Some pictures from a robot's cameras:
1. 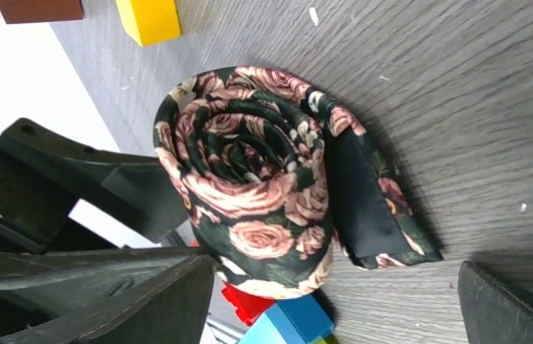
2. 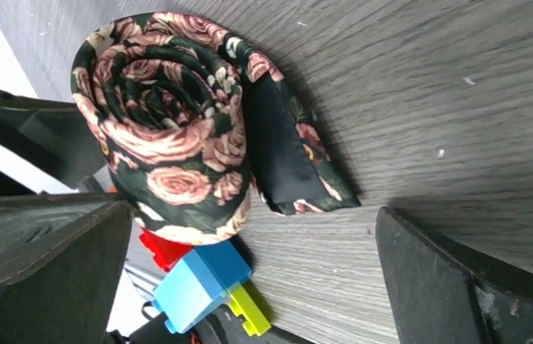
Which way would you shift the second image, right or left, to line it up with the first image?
Right.
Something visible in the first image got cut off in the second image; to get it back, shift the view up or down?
Up.
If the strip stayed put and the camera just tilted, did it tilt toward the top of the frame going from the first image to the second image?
No.
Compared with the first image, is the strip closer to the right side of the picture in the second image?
No.
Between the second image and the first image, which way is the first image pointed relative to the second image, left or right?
Left.
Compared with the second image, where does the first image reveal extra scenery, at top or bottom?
Top.
